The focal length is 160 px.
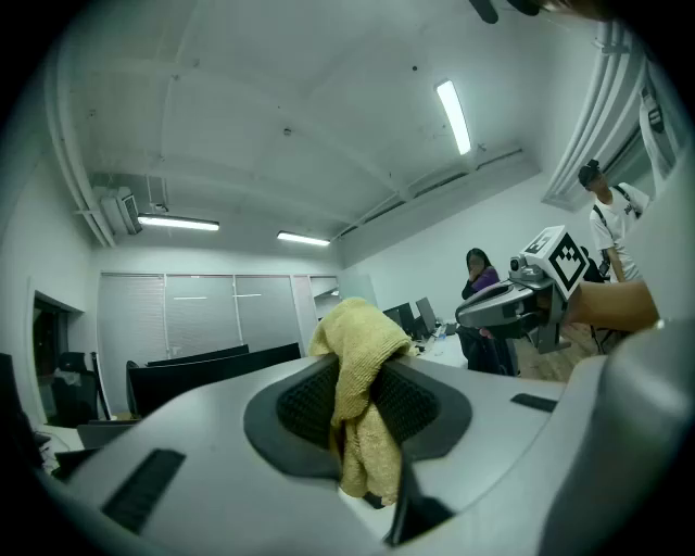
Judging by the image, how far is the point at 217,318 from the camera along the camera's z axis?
2243mm

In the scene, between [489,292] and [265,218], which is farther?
[265,218]

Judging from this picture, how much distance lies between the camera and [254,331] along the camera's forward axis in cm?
262.6

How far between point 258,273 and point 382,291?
110.89 inches

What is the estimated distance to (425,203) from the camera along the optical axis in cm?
339.4

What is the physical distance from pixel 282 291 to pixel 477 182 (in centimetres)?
471.4

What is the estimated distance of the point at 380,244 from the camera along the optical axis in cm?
408.6

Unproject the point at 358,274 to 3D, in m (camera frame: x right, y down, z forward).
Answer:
(0.271, -0.019, 4.400)

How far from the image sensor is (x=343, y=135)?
6.087 ft

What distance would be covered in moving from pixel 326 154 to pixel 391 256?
259.4cm

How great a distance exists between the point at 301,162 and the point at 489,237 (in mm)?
3624

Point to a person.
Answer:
(479, 274)

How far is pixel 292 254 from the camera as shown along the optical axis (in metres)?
3.754

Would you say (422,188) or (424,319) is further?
(422,188)

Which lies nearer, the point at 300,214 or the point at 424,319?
the point at 424,319

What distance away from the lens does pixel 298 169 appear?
238.0 centimetres

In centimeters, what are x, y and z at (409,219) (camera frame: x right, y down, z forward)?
(143.8, -129.8, 362.3)

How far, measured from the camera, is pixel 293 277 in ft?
11.818
